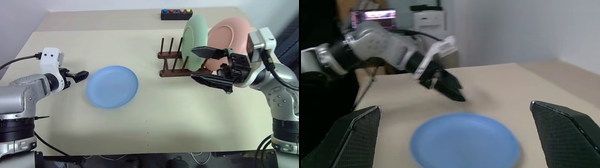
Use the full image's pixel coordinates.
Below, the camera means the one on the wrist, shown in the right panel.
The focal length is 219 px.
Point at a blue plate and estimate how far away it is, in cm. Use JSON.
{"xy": [465, 148], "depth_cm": 38.0}
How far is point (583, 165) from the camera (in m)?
0.067
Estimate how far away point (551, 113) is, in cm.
8.4
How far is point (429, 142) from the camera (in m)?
0.397
